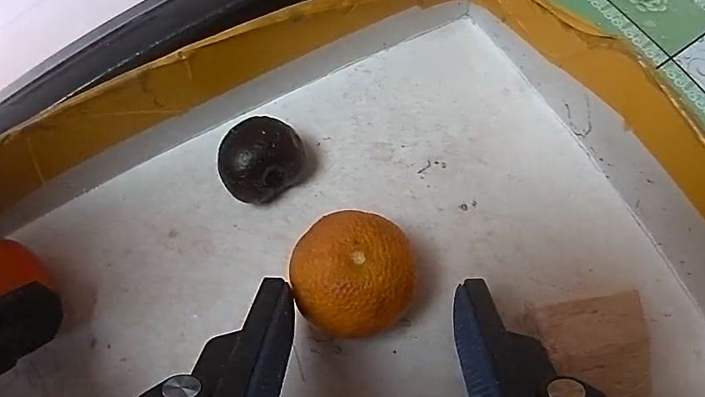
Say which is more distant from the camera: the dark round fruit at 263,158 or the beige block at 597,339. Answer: the dark round fruit
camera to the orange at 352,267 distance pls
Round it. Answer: 11 centimeters
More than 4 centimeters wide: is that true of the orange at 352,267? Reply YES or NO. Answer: NO
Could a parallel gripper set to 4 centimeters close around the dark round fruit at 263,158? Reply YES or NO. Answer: YES
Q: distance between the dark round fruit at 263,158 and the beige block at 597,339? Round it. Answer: 10 centimeters
